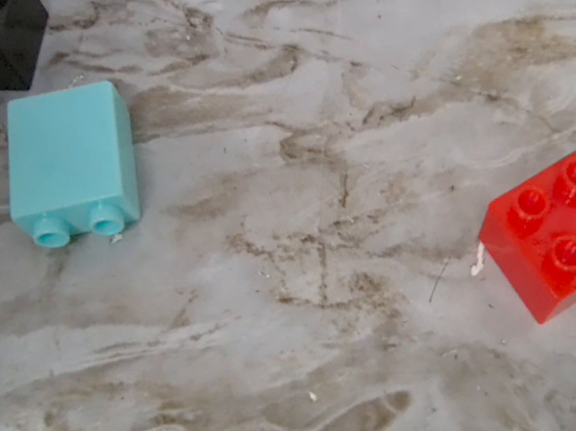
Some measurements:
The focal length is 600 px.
Question: What's the actual width across the light-blue brick seen at (70, 130)?
Answer: Around 0.035 metres.

Question: Guess how far the light-blue brick seen at (70, 130) is from the lens.
Answer: Around 0.178 metres.

